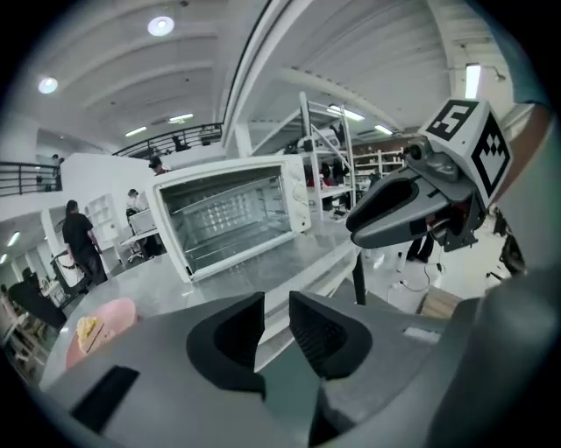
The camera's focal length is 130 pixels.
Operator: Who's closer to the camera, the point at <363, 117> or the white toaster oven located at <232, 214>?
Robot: The white toaster oven located at <232, 214> is nearer.
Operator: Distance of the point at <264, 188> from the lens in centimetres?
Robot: 49.7 centimeters from the camera.
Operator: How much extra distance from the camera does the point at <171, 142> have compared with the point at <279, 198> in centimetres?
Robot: My estimate is 300.5 centimeters.
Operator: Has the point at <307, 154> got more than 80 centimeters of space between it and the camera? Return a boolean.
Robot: True
